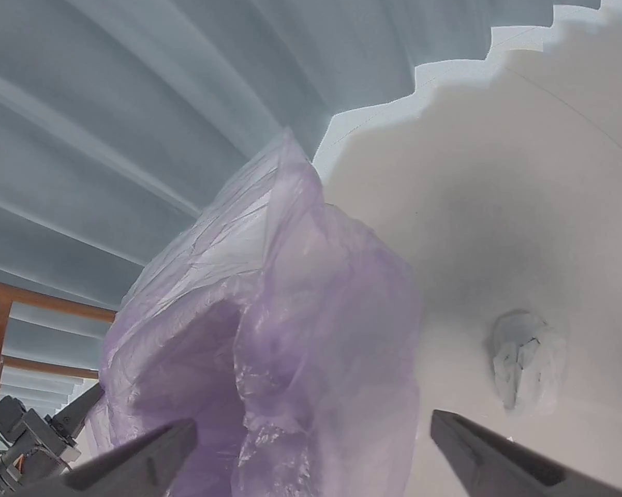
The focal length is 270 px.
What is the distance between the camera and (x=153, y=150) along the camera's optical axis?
399 mm

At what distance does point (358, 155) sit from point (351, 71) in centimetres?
15.6

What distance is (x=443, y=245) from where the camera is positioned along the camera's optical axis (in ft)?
1.159

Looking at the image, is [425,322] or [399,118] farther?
[399,118]

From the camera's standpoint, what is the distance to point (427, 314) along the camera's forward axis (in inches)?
12.89

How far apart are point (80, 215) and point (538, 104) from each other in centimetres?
81.8

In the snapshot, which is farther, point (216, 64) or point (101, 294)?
point (101, 294)

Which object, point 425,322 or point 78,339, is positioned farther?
point 78,339

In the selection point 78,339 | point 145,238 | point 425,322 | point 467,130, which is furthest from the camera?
point 78,339

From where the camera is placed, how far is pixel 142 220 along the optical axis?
51.0 centimetres

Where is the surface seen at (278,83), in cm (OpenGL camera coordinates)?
(-5.4, 27.0, -40.8)

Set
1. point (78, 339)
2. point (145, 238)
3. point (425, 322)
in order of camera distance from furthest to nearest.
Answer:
point (78, 339) > point (145, 238) > point (425, 322)

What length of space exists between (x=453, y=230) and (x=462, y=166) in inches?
4.50

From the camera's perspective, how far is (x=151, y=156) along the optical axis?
399 mm

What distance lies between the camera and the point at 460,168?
386mm

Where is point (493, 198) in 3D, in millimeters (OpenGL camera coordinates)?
(258, 78, -339)

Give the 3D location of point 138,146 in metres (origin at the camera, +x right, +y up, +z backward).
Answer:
(-0.270, 0.169, -0.378)

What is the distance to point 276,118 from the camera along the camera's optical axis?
42.7 cm

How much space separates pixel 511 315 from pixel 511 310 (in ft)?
0.061

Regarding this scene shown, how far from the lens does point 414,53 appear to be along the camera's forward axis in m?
0.449

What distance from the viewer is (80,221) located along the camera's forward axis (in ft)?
1.336

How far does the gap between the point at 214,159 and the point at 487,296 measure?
0.498m

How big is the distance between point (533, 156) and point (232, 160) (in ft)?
1.699
